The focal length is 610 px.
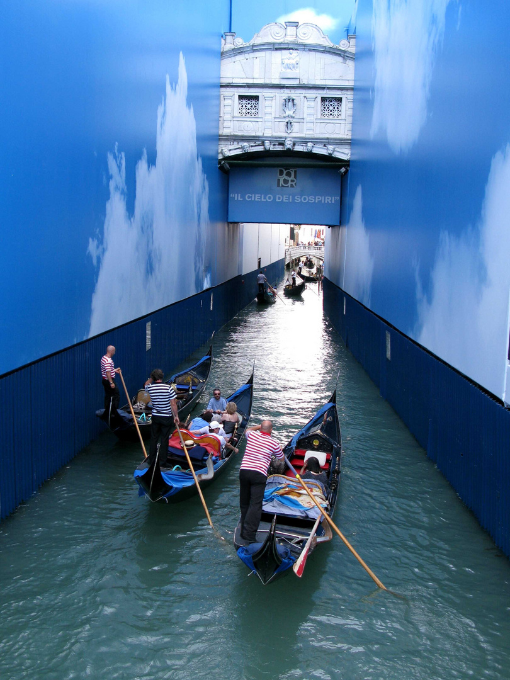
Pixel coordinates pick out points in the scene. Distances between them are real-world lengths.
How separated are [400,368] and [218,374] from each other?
4.68 m

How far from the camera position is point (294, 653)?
4.89 metres

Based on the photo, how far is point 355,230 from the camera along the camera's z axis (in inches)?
715

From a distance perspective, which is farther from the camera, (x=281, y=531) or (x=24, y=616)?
(x=281, y=531)

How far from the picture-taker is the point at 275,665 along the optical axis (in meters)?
4.75

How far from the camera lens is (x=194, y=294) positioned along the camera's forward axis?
1761 centimetres

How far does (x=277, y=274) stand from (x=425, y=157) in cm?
3573

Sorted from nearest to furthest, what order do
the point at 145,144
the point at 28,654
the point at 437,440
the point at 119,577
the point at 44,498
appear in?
1. the point at 28,654
2. the point at 119,577
3. the point at 44,498
4. the point at 437,440
5. the point at 145,144

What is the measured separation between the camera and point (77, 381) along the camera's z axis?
8812 millimetres

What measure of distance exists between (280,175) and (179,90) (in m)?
7.06

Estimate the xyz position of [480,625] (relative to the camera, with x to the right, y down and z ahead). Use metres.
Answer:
(1.96, 2.48, 5.25)

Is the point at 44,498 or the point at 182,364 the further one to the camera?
the point at 182,364

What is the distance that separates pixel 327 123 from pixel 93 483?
1519 centimetres

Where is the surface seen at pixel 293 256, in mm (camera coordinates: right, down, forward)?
(3387, -7417, 53844)

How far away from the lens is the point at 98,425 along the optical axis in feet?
31.9

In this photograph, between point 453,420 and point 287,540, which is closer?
point 287,540

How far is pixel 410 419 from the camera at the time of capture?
10586 millimetres

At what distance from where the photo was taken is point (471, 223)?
25.4ft

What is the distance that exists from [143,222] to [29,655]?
28.7ft

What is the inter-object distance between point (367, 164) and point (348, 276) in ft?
14.9

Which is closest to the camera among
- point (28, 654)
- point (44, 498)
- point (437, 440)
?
point (28, 654)

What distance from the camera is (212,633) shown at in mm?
5070

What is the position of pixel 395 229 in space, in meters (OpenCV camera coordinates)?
(2.86, -2.25, 12.33)
